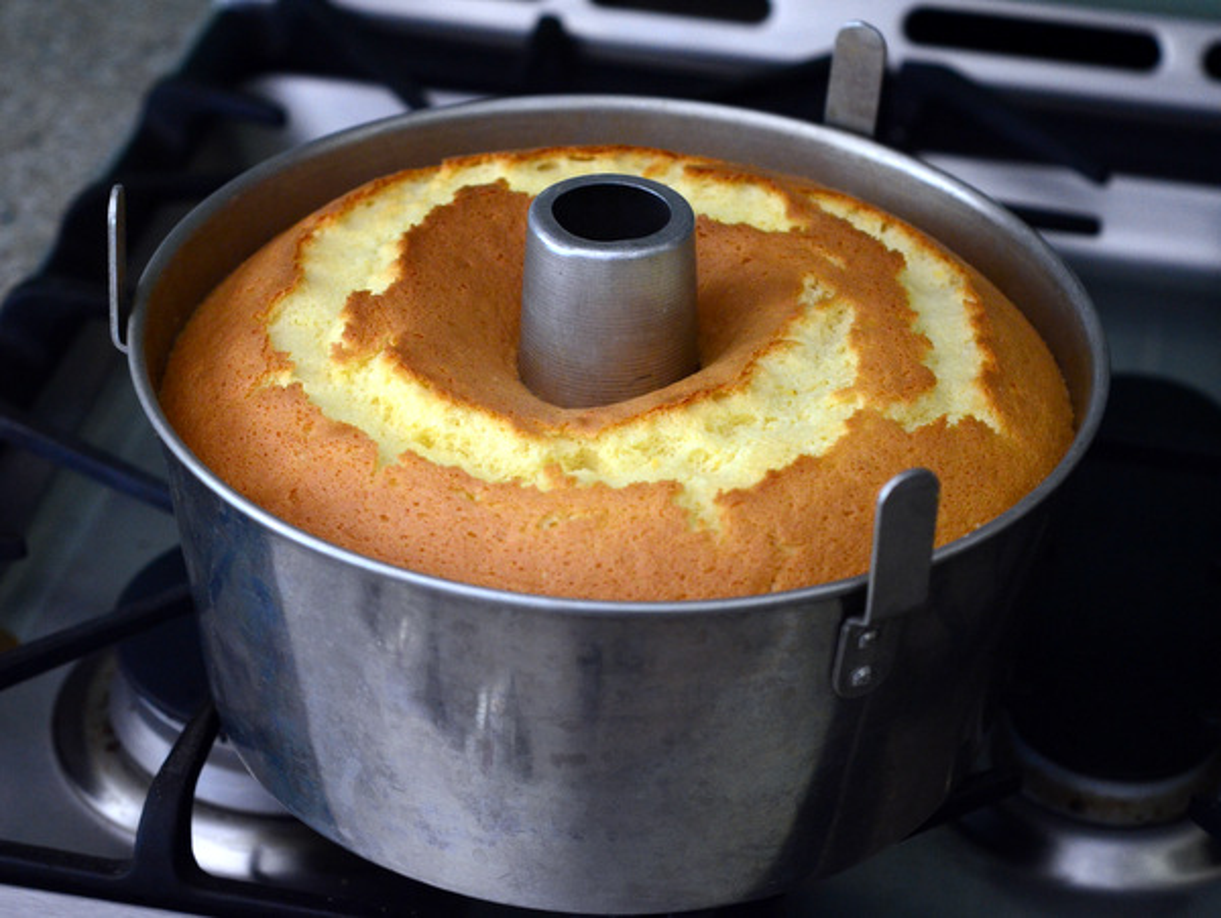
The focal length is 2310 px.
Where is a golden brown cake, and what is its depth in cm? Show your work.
Pixel: (644, 477)
Edge pixels: (167, 379), (1065, 397)
Span in pixels = √((1065 - 167)² + (397 - 379)²) = 898 px
True span ≈ 23.5 cm
Distance = focal length · true span / span in pixels = 2310 · 23.5 / 898 = 60.5 cm
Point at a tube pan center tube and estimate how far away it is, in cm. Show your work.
Pixel: (607, 292)
Edge pixels: (593, 406), (621, 176)
Span in pixels = √((621 - 593)² + (406 - 176)²) = 232 px
True span ≈ 6.0 cm
Distance = focal length · true span / span in pixels = 2310 · 6.0 / 232 = 59.7 cm
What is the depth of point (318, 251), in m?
0.651
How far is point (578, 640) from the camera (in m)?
0.525
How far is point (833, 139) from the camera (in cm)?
69.5
